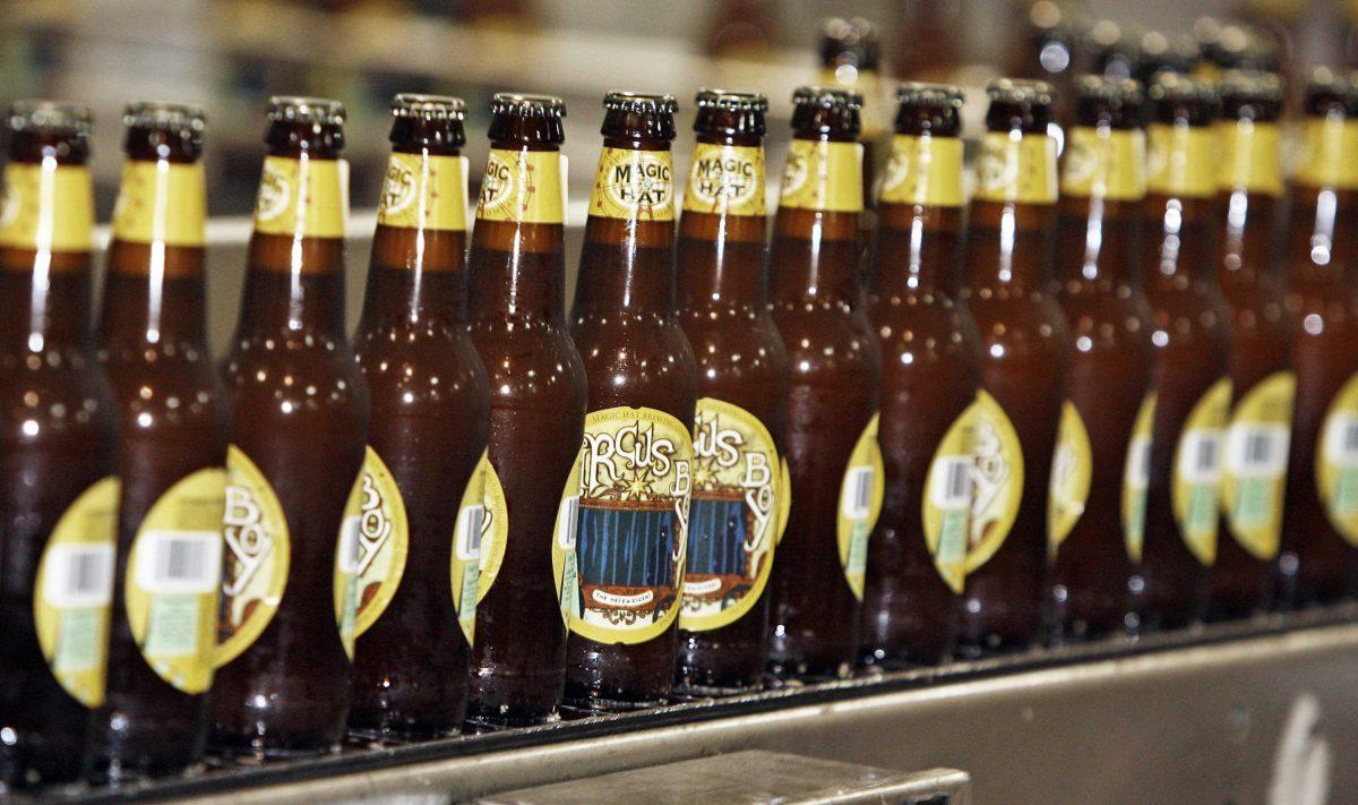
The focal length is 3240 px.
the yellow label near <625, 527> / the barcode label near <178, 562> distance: 20.0cm
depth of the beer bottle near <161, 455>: 108.6cm
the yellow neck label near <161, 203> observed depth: 108.3cm
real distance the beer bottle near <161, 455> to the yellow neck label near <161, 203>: 8.5cm
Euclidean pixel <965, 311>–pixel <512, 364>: 24.9cm
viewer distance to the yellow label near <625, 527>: 122.1cm
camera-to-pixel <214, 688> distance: 113.9cm
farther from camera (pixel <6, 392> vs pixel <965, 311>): pixel <965, 311>
